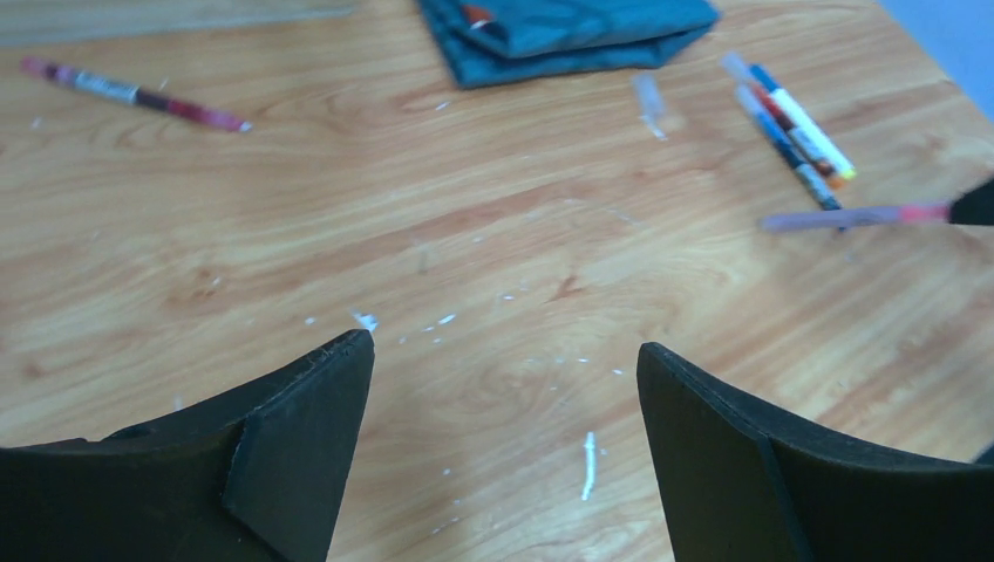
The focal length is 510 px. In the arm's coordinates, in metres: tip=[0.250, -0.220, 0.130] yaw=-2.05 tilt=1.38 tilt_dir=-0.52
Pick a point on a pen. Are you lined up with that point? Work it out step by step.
Pen: at (750, 104)
Where the gripper would land if lowered straight down: (453, 434)
Error right in the picture ~ 0.220 m
Error up in the picture ~ 0.275 m
Picture right, in the arm's axes = (cos(yaw), sin(yaw)) = (cos(-2.05), sin(-2.05)) = (-0.461, -0.887)
Picture up, in the arm's axes = (-sin(yaw), cos(yaw)) = (0.887, -0.461)
Move = error right * picture right + error up * picture up = 0.220 * (-0.461, -0.887) + 0.275 * (0.887, -0.461) = (0.143, -0.322) m
Goal = tip + move = (0.250, -0.220) + (0.143, -0.322) = (0.393, -0.542) m
Distance to move = sqrt(0.143**2 + (-0.322)**2) = 0.352 m
Lined up (within 0.02 m)? 0.352 >= 0.02, so no
